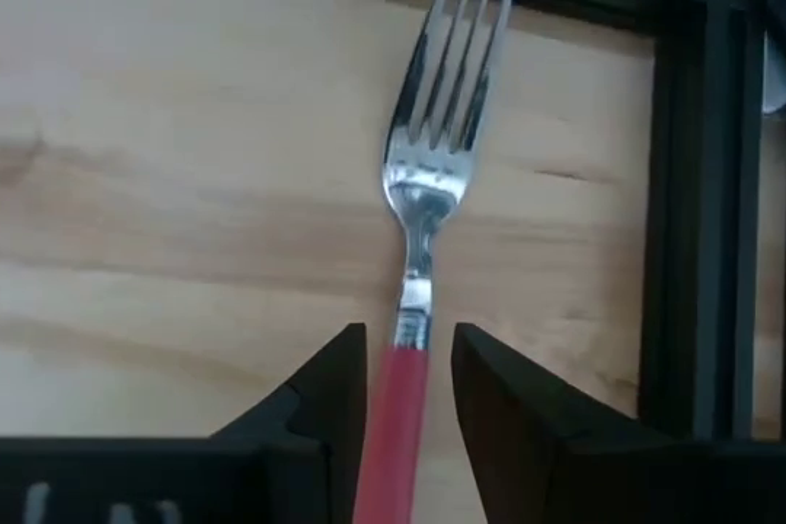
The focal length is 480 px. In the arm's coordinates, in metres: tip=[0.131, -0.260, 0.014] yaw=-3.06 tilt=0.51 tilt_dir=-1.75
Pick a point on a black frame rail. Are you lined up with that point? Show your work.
Black frame rail: pixel (687, 219)
Spot straight below the gripper: (391, 343)
Offset right in the picture ~ 0.087 m
Offset up in the picture ~ 0.036 m
Picture right, in the arm's axes = (cos(yaw), sin(yaw)) = (cos(-3.06), sin(-3.06)) = (-0.997, -0.082)
Picture up, in the arm's axes = (-sin(yaw), cos(yaw)) = (0.082, -0.997)
Move = offset right * picture right + offset up * picture up = 0.087 * (-0.997, -0.082) + 0.036 * (0.082, -0.997) = (-0.084, -0.043) m
Target = tip + move = (0.131, -0.260) + (-0.084, -0.043) = (0.047, -0.303) m
Distance to move = sqrt((-0.084)**2 + (-0.043)**2) = 0.094 m
Lined up (within 0.02 m)? 0.094 >= 0.02, so no
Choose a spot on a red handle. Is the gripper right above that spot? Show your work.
Red handle: pixel (398, 422)
Spot straight below the gripper: (391, 343)
Offset right in the picture ~ 0.002 m
Offset up in the picture ~ -0.021 m
Picture right, in the arm's axes = (cos(yaw), sin(yaw)) = (cos(-3.06), sin(-3.06)) = (-0.997, -0.082)
Picture up, in the arm's axes = (-sin(yaw), cos(yaw)) = (0.082, -0.997)
Move = offset right * picture right + offset up * picture up = 0.002 * (-0.997, -0.082) + (-0.021) * (0.082, -0.997) = (-0.004, 0.021) m
Target = tip + move = (0.131, -0.260) + (-0.004, 0.021) = (0.127, -0.239) m
Distance to move = sqrt((-0.004)**2 + 0.021**2) = 0.021 m
Lined up (within 0.02 m)? 0.021 >= 0.02, so no
